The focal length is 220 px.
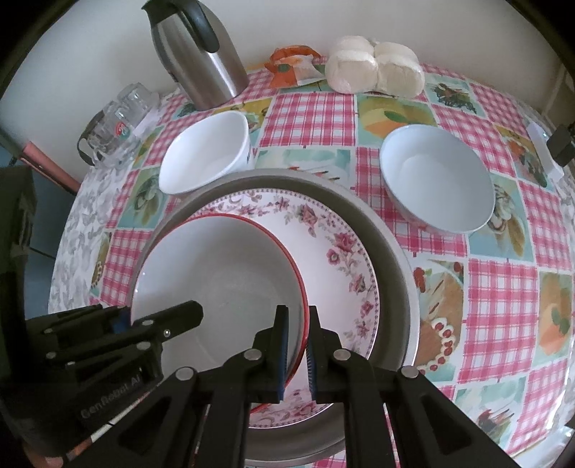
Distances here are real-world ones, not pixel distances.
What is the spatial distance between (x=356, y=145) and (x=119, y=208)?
1.307 feet

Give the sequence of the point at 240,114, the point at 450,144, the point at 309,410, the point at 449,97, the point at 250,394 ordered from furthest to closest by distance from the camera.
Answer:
the point at 449,97
the point at 240,114
the point at 450,144
the point at 309,410
the point at 250,394

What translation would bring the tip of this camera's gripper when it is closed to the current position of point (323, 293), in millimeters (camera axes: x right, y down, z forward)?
(23, -6, 35)

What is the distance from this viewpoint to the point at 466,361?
0.140m

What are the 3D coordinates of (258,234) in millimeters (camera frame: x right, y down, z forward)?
(-19, -11, 123)

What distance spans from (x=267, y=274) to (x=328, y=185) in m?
0.080

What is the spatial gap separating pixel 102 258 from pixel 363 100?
19.42 inches

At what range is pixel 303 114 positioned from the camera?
0.861ft

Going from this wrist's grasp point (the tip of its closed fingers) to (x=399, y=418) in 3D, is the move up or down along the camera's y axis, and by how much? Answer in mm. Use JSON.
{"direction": "down", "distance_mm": 19}

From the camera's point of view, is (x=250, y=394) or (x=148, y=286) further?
(x=148, y=286)

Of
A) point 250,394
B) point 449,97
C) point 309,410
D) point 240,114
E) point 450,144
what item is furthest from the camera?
point 449,97

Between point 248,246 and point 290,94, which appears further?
point 290,94

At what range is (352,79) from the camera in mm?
231

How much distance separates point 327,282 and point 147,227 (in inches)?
10.31

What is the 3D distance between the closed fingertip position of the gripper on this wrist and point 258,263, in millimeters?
41

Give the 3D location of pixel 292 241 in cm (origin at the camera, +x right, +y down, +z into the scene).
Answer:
(0.1, -1.0, 18.0)

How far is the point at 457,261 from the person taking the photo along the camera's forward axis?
0.170m

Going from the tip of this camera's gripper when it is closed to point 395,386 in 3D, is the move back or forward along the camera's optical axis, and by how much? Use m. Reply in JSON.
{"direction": "back", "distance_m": 0.067}

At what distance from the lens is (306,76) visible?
26.4cm

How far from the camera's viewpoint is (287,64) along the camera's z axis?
10.06 inches

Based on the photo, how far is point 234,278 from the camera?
155 millimetres

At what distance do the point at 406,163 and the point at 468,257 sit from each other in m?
0.112

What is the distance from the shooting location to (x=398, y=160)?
174mm

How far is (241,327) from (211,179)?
0.420ft

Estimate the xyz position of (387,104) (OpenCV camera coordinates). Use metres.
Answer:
(0.137, -0.211, 0.239)

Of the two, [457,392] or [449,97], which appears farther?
[449,97]

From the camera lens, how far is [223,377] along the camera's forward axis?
0.064 metres
